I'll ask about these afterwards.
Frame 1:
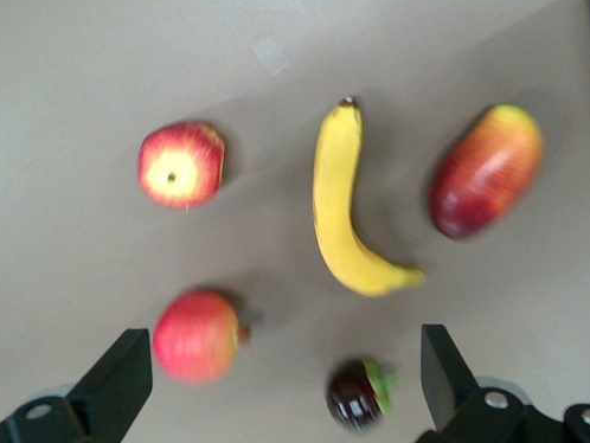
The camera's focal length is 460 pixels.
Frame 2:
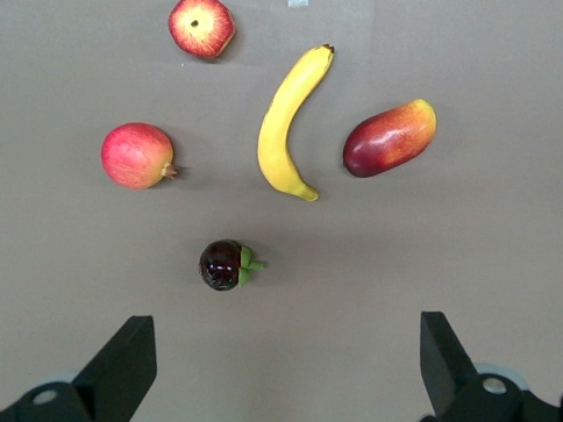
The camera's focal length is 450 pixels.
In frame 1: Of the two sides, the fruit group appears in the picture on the left.
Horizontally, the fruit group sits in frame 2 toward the right.
